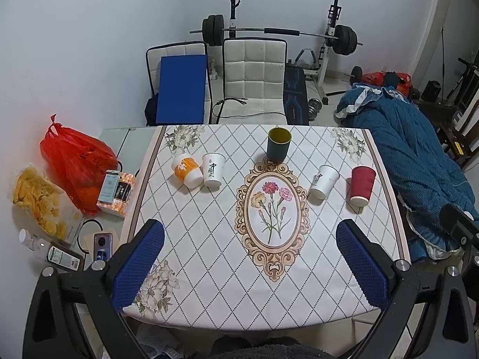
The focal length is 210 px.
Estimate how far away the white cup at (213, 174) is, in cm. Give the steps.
Real span ≈ 10.1 cm
Opposite edges: (213, 153), (213, 187)
Span in pixels = 187 - 153 = 34 px
Distance from the camera = focal length * real span / span in pixels = 210 * 10.1 / 34 = 62.4 cm
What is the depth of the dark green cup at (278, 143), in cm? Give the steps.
Real span ≈ 11.3 cm
Opposite edges: (275, 162), (281, 127)
Span in pixels = sqrt((281 - 275)^2 + (162 - 127)^2) = 36 px
Distance from the camera = focal length * real span / span in pixels = 210 * 11.3 / 36 = 65.9 cm
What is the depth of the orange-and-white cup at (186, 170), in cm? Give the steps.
Real span ≈ 10.7 cm
Opposite edges: (177, 156), (198, 186)
Span in pixels = sqrt((198 - 177)^2 + (186 - 156)^2) = 37 px
Distance from the camera = focal length * real span / span in pixels = 210 * 10.7 / 37 = 60.7 cm
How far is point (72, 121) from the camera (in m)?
0.567
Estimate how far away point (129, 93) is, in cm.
98.2
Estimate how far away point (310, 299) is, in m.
0.422
